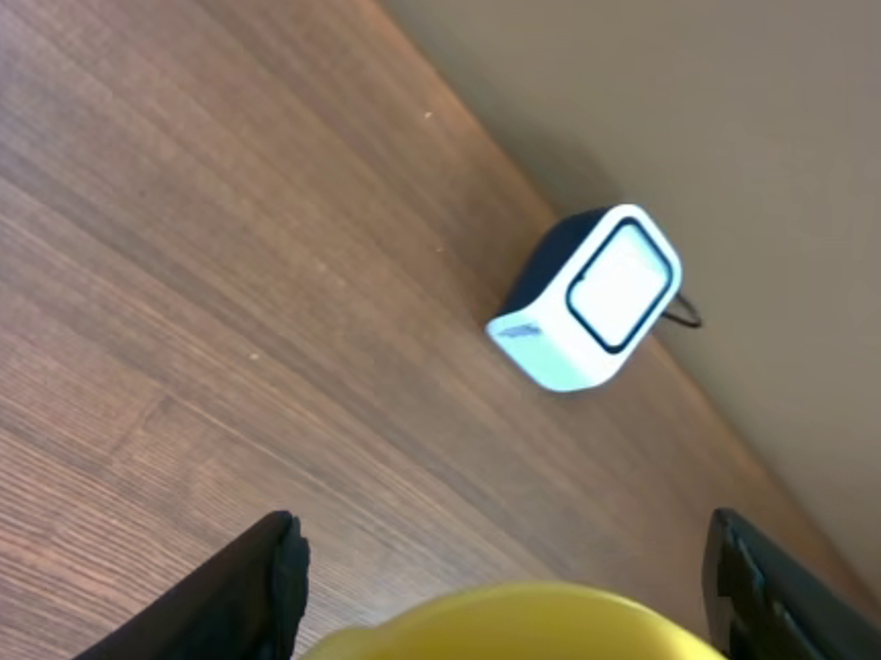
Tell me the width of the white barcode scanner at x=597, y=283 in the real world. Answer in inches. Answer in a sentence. In reality, the white barcode scanner at x=597, y=283 is 4.0 in wide.
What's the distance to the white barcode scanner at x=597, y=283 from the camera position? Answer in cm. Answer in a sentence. The camera is separated from the white barcode scanner at x=597, y=283 by 45.9 cm.
